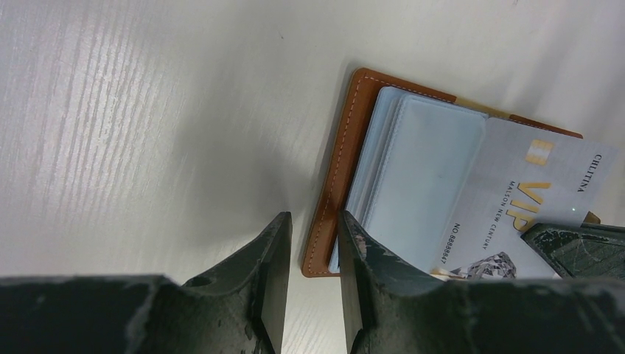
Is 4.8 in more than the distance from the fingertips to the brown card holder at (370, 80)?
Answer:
yep
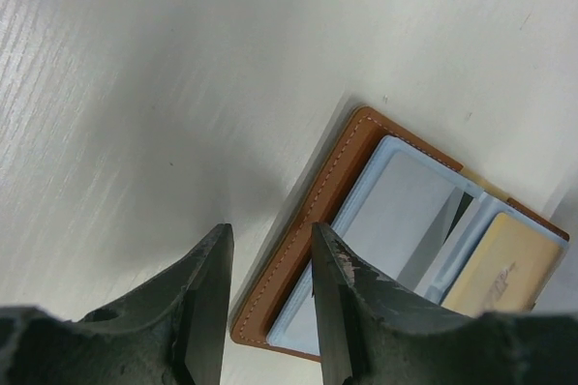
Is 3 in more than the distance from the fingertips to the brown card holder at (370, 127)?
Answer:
yep
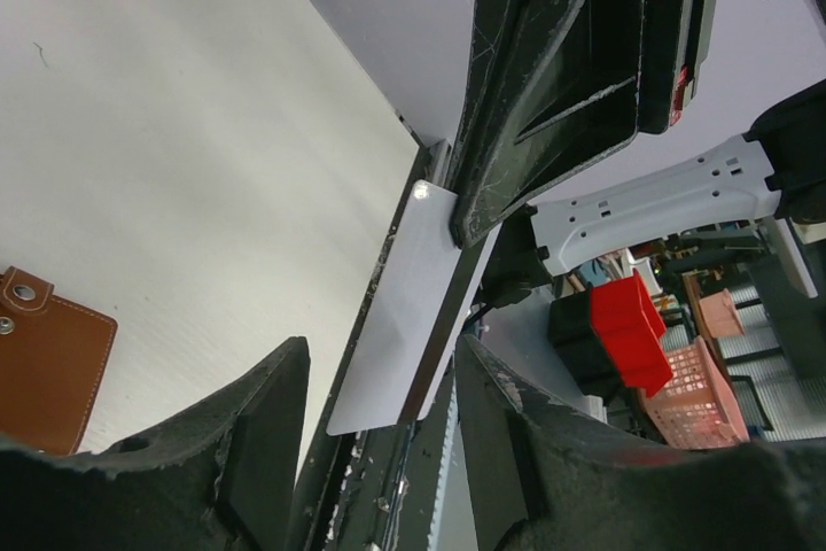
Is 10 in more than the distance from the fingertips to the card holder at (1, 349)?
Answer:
yep
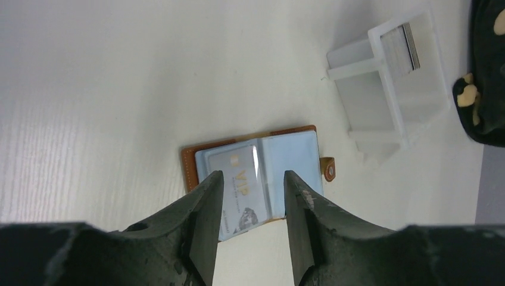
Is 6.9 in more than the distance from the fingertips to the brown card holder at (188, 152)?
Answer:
yep
